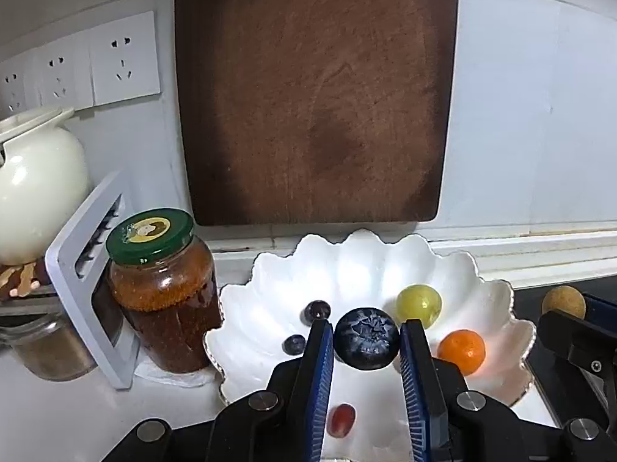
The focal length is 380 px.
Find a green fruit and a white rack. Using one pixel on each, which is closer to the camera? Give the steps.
Green fruit: at (419, 303), depth: about 36.5 cm
White rack: at (87, 295), depth: about 24.6 cm
Comparison: 24.6 < 36.5
Answer: white rack
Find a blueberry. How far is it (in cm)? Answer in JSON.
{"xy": [366, 337], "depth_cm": 11.6}
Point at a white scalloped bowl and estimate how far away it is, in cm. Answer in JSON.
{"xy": [260, 290], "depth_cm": 37.0}
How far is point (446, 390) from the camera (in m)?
0.08
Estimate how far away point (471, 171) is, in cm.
42.9
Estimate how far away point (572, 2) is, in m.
0.33
